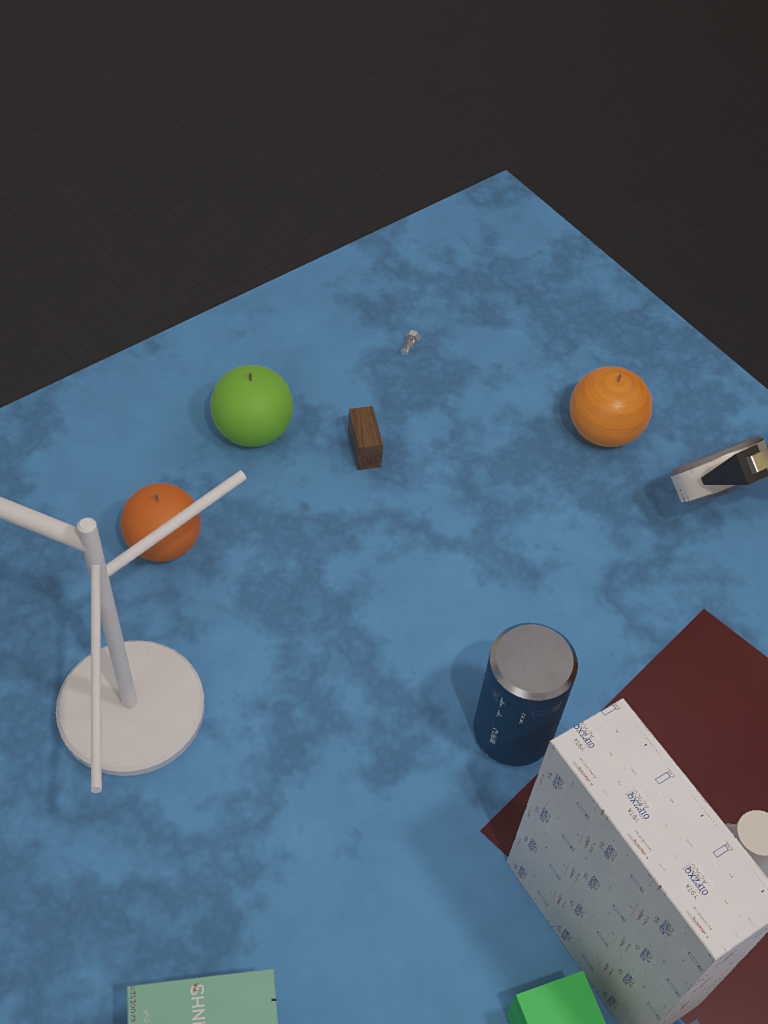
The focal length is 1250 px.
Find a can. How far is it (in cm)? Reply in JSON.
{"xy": [524, 693], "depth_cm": 91.3}
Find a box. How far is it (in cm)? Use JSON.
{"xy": [636, 870], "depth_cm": 75.8}
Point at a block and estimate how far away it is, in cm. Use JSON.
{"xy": [365, 438], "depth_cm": 116.0}
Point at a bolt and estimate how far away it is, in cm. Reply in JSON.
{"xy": [410, 341], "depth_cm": 126.8}
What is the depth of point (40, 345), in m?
2.205
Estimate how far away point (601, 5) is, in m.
2.921
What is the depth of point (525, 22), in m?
2.864
